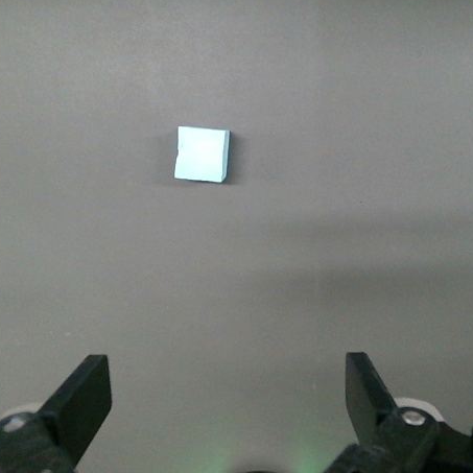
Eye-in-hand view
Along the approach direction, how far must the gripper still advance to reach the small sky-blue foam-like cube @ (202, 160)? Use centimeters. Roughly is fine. 36 centimeters
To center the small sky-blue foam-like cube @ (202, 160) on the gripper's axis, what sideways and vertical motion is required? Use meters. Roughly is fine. left by 0.06 meters, up by 0.12 meters
